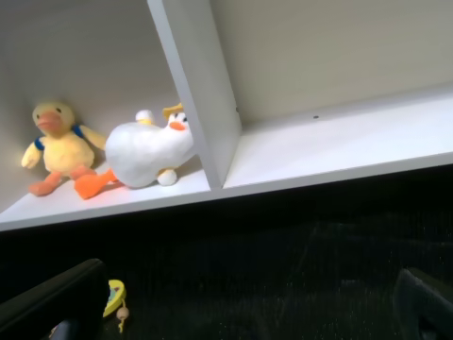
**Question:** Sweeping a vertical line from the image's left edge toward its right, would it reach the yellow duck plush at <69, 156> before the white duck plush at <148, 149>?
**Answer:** yes

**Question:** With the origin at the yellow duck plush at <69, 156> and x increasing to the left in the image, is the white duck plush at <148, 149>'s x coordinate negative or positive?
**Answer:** negative

